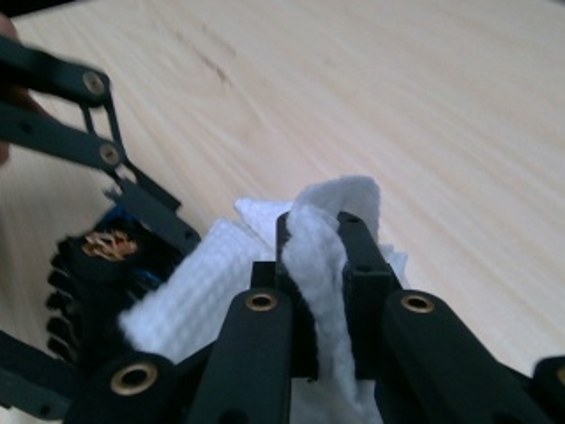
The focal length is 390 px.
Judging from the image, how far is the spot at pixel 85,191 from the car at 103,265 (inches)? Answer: About 5.0in, straight-line.
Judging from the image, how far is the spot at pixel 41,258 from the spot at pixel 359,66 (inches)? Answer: About 10.2in, straight-line.
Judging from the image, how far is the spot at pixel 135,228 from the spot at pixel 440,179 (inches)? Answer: About 7.0in, straight-line.
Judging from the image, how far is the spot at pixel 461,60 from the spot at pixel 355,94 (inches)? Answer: About 4.0in, straight-line.
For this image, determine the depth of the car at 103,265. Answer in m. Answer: 0.120m or so.
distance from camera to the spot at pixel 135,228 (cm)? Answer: Roughly 13.1cm from the viewpoint.
